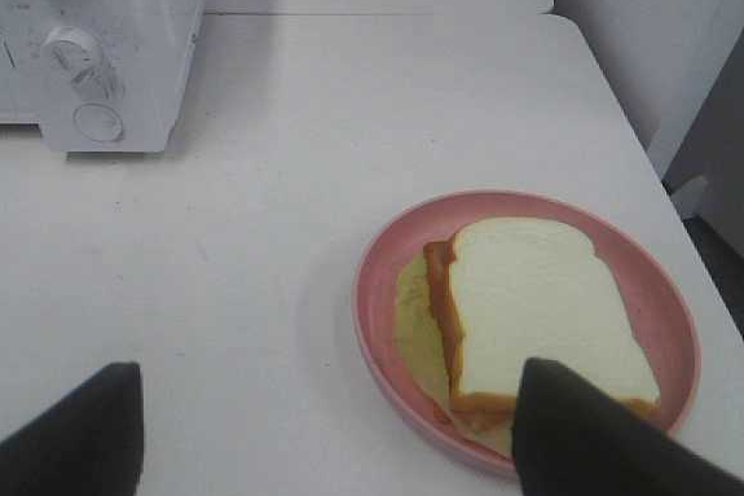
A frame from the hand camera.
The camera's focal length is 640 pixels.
- to reach the round pink plate near x=384, y=299 do the jaws go right? Yes or no?
- Yes
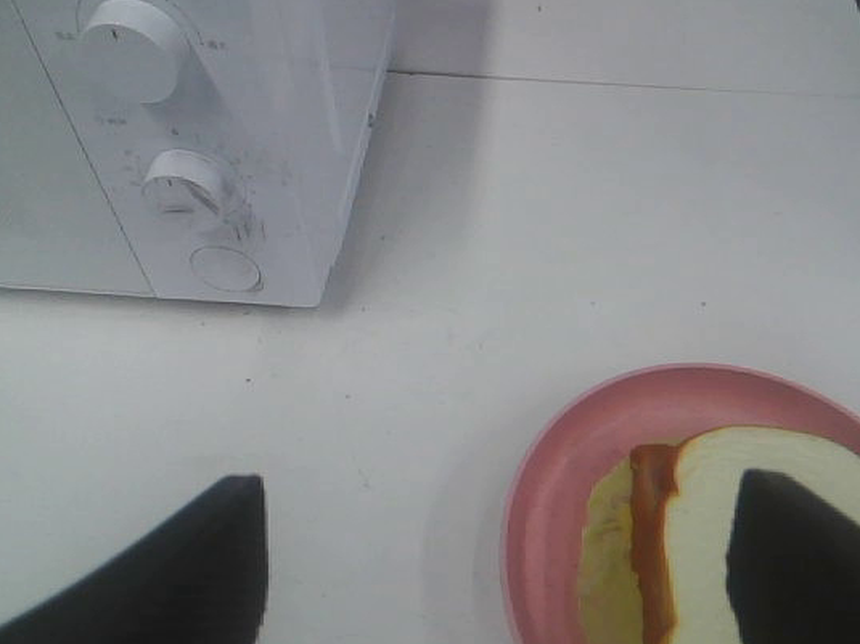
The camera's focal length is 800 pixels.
- to reach the sandwich near x=701, y=561 do the jaws go right? Yes or no?
- Yes
